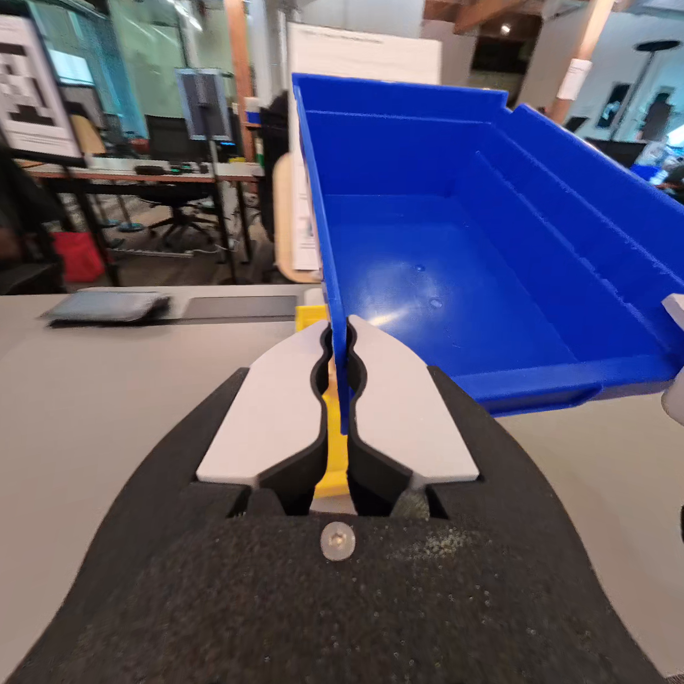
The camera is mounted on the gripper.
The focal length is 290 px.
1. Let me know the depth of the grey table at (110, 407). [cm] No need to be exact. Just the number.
44
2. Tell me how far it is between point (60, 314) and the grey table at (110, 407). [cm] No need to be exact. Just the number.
29
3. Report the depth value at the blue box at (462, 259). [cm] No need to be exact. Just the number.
28
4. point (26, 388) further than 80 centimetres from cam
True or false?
false
